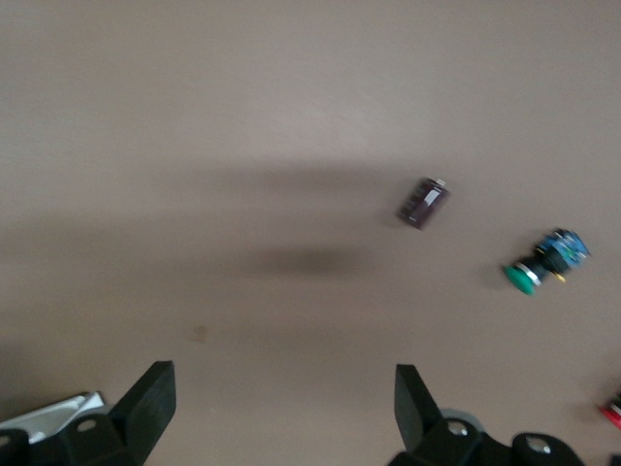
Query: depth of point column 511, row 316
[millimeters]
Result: It's 446 mm away.
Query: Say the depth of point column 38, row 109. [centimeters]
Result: Looks like 41.6 cm.
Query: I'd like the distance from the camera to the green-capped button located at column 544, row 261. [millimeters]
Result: About 406 mm from the camera.
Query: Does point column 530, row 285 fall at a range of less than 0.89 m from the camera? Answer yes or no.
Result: Yes
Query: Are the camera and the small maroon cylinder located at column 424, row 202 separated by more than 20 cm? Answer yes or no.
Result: Yes
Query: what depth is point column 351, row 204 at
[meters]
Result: I'd say 0.424 m.
